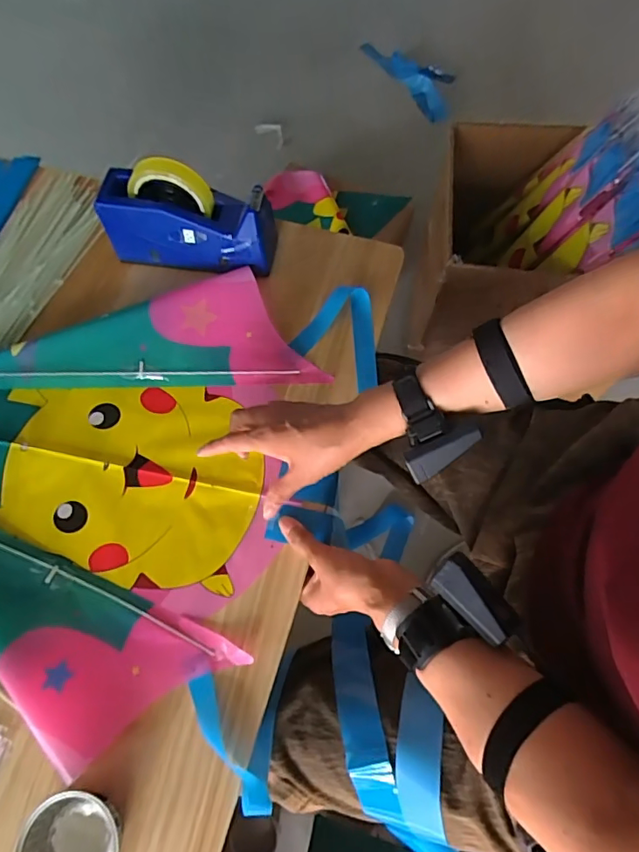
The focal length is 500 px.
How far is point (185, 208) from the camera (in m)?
0.581
